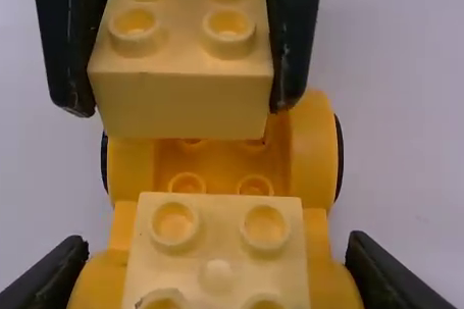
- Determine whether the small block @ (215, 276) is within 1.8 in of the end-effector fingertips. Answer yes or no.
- Yes.
